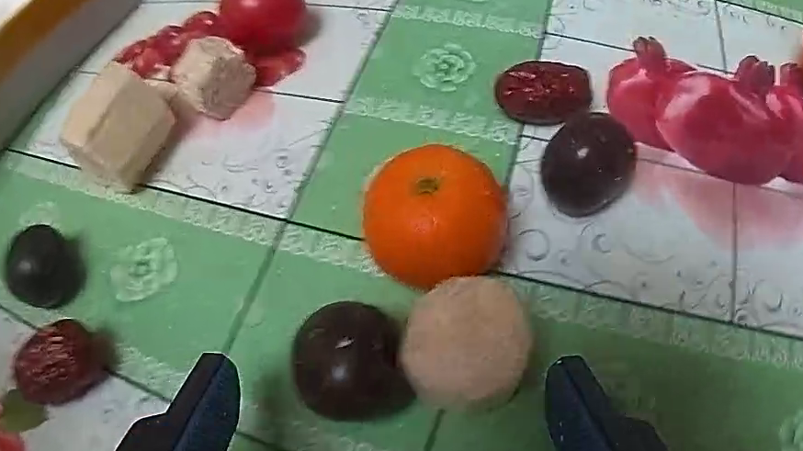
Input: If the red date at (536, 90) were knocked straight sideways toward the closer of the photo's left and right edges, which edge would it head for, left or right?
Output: right
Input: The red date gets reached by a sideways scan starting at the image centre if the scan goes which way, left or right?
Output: right
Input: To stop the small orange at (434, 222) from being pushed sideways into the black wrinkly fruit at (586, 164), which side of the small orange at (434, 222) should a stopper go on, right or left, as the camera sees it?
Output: right
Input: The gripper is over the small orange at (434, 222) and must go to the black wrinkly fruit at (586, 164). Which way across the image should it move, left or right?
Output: right
